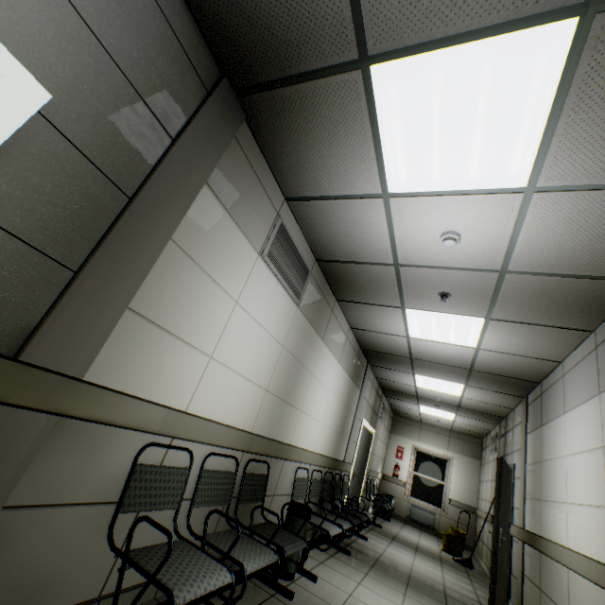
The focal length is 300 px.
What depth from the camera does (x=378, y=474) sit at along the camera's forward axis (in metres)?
9.93

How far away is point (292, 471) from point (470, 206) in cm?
367

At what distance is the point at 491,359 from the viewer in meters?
4.71

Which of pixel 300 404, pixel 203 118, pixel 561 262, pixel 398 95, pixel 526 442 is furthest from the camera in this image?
pixel 526 442

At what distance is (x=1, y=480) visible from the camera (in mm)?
1275

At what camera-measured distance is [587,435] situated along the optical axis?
312cm

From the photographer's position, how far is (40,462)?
1.42 meters

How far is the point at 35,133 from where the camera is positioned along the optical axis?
49.8 inches

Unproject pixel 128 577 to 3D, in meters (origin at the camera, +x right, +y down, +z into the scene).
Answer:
(-1.11, 1.75, 1.93)

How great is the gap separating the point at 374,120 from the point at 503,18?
78 cm

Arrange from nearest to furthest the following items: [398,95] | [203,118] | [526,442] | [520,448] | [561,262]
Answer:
[398,95] → [203,118] → [561,262] → [526,442] → [520,448]

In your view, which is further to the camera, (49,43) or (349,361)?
(349,361)

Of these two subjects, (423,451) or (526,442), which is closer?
(526,442)

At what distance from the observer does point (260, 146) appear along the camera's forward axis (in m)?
2.54

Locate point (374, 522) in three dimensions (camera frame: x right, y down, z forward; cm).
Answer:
(186, 564, 776)

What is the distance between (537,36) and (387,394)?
8.82 meters

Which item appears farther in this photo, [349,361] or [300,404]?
[349,361]

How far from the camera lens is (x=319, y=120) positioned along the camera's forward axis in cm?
217

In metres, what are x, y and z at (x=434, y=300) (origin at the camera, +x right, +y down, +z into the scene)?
(1.63, -0.03, 3.74)

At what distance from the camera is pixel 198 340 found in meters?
2.22

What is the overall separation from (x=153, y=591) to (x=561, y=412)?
4.73 metres

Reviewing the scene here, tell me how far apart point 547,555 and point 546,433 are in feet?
4.79

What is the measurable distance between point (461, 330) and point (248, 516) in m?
3.48
